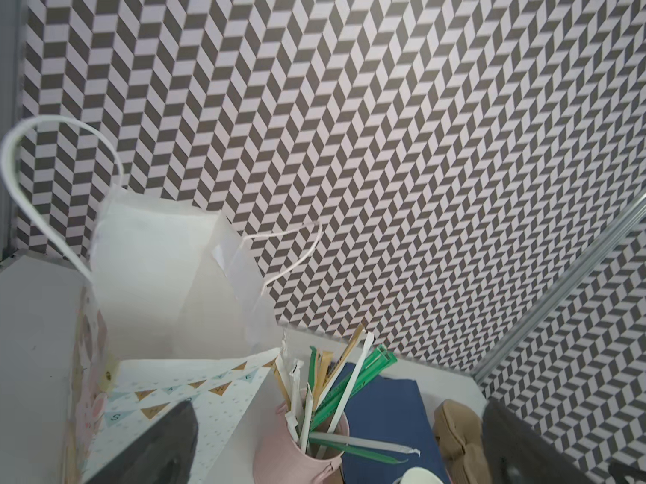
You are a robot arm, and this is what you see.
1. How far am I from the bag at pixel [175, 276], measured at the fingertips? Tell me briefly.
Estimated at 13.8 inches.
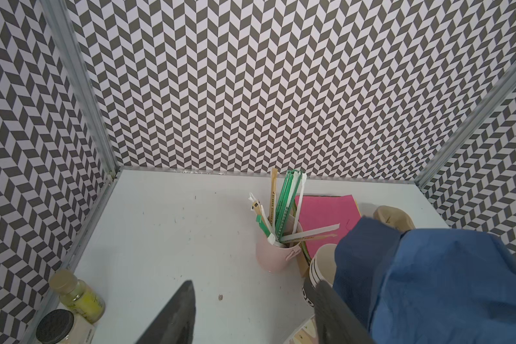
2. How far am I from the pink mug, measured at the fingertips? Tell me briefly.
Estimated at 17.1 inches.
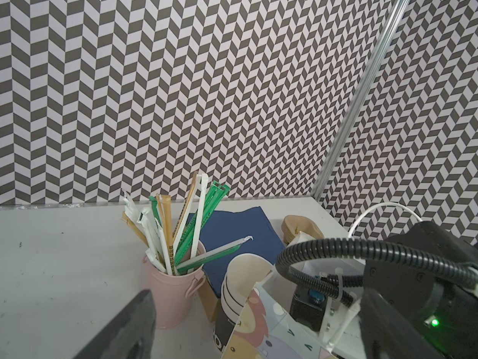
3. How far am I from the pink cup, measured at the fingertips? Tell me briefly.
Estimated at 14.0 inches.
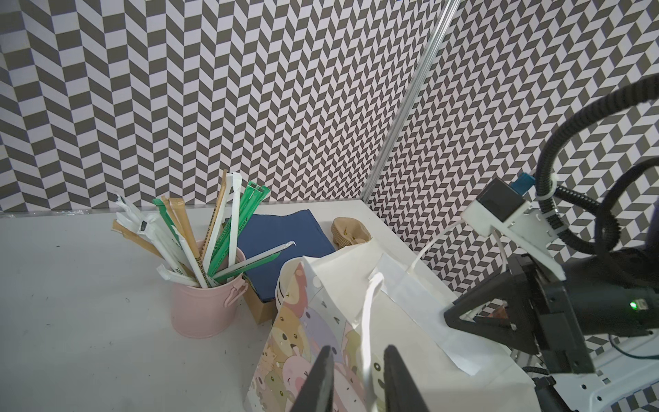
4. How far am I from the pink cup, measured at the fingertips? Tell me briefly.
Estimated at 12.6 inches.
